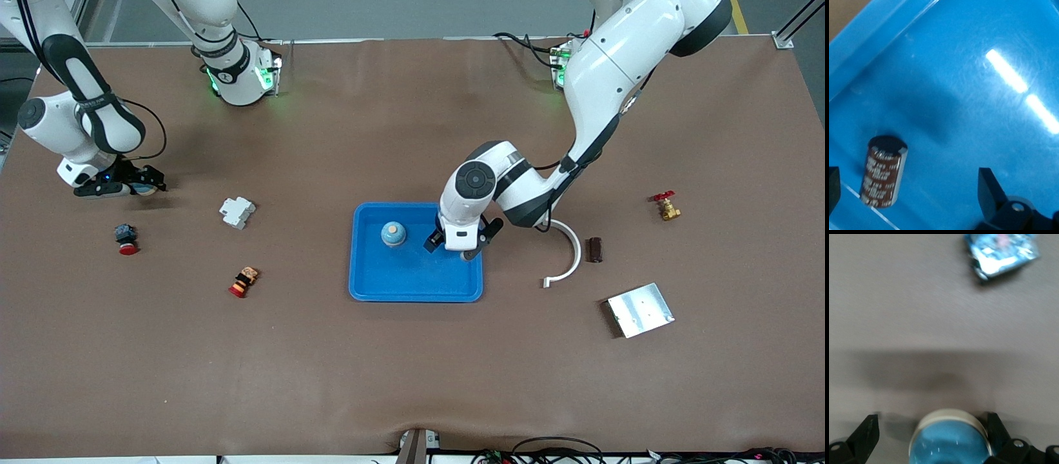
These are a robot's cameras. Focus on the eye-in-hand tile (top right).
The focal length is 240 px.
Measured against the claw, the brown capacitor at column 883, row 170 lies left.
In tool coordinates, the vertical delta from the gripper's pointing axis to the brown capacitor at column 883, row 170 is 0.7 centimetres up.
